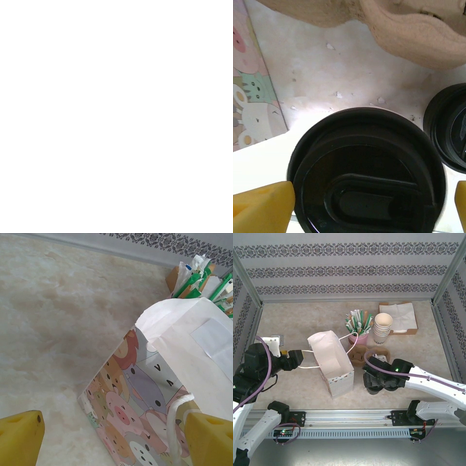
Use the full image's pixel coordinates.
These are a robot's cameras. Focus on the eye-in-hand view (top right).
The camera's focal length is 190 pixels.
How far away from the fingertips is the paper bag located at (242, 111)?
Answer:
around 138 millimeters
